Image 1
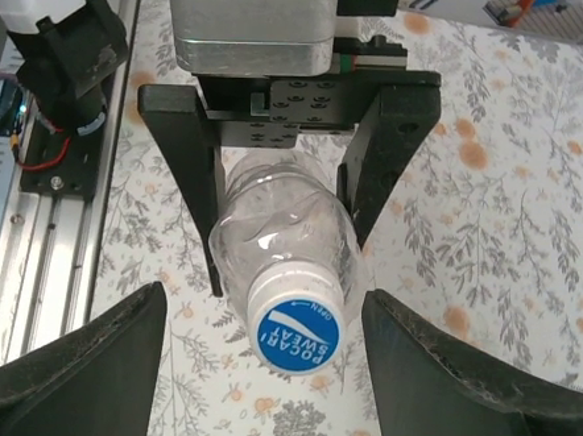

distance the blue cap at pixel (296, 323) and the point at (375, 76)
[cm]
9.2 centimetres

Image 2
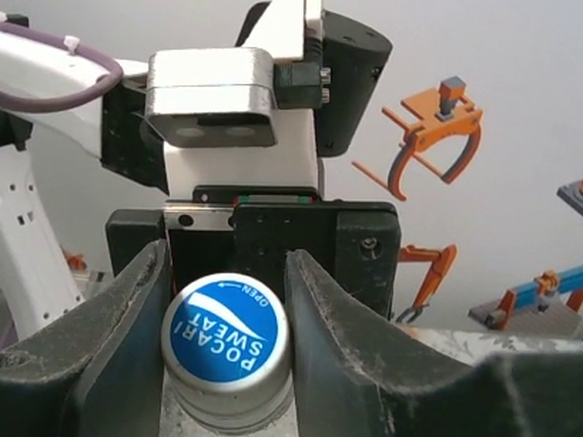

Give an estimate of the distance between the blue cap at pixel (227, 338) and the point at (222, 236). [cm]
10.4 centimetres

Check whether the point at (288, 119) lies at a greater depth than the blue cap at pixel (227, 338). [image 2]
Yes

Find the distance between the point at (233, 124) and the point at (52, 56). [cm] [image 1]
25.7 centimetres

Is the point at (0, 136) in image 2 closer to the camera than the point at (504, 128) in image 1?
Yes

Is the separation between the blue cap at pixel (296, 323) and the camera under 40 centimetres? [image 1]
Yes

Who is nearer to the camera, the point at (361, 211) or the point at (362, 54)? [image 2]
The point at (361, 211)

